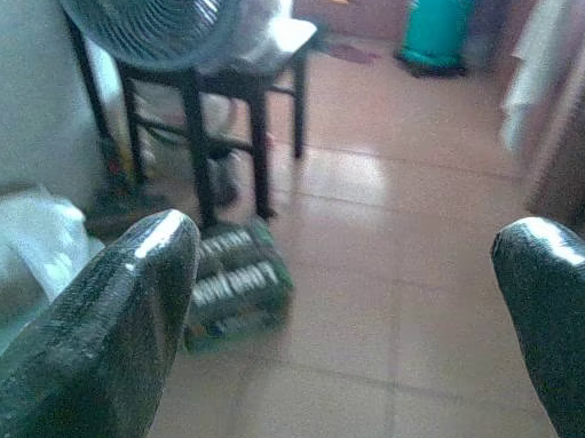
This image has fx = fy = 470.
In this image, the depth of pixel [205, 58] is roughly 62 centimetres.
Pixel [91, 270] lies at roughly 7 centimetres from the camera.
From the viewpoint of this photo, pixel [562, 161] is 113 centimetres away.
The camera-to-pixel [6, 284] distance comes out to 57 centimetres.
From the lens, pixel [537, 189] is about 121 centimetres away.
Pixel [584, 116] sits 105 centimetres from the camera.
